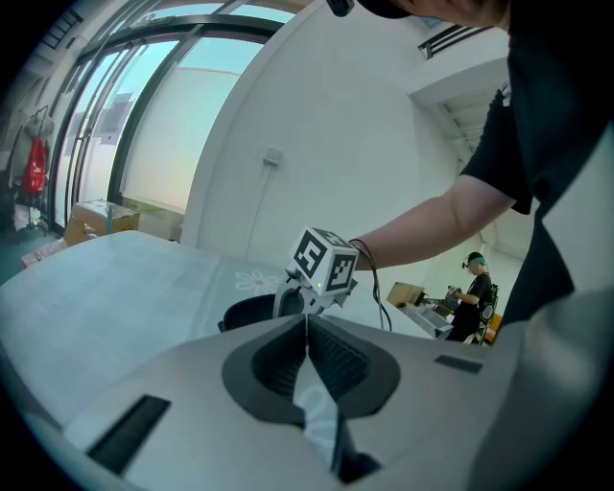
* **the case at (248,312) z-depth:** 26.8 cm
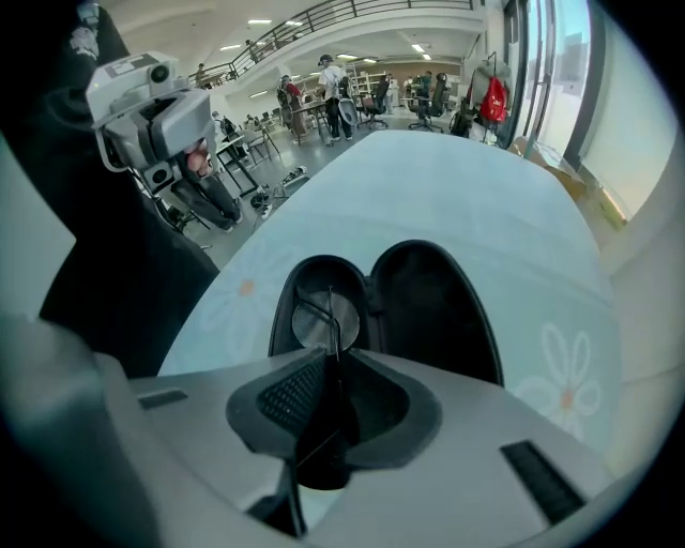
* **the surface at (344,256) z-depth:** 18.1 cm
